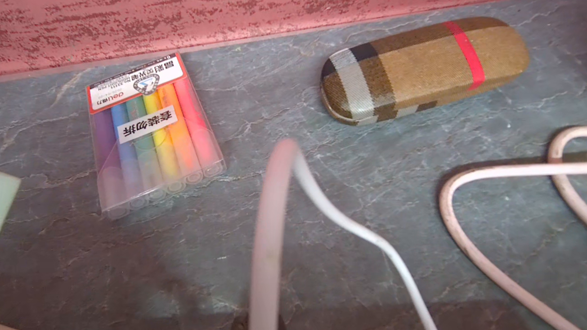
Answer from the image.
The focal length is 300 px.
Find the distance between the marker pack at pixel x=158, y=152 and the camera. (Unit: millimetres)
Approx. 244 millimetres

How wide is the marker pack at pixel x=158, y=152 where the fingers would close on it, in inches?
Approx. 3.7 inches

